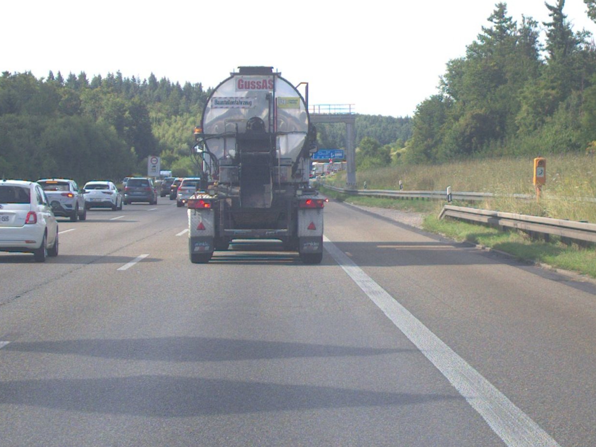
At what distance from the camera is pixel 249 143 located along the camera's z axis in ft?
98.6

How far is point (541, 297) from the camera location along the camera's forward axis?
854 inches

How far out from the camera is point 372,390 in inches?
478

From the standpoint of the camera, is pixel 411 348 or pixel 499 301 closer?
pixel 411 348

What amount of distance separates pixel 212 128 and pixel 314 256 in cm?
613

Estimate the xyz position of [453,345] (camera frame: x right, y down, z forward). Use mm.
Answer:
(1442, 1117, 15400)

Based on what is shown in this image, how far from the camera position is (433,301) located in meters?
20.8

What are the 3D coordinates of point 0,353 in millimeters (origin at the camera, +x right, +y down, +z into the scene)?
(-2601, 1128, 14534)

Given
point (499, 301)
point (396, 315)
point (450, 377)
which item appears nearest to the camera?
point (450, 377)

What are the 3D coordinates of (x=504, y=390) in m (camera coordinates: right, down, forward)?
(1.49, 1.19, 12.02)

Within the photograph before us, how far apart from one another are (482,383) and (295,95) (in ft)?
59.2

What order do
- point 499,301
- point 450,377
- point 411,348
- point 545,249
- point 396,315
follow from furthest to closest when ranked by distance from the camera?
point 545,249
point 499,301
point 396,315
point 411,348
point 450,377

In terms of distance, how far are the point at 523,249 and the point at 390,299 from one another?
43.6 feet

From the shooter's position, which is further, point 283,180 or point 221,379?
point 283,180

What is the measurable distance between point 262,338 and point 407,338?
54.8 inches

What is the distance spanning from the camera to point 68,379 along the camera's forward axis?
41.9 ft

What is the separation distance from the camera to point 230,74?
30040 millimetres

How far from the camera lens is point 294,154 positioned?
30077 mm

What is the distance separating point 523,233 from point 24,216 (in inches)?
552

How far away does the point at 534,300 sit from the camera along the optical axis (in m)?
20.8

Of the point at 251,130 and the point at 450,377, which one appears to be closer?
the point at 450,377

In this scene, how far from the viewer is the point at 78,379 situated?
41.2 feet

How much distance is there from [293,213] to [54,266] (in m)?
4.32
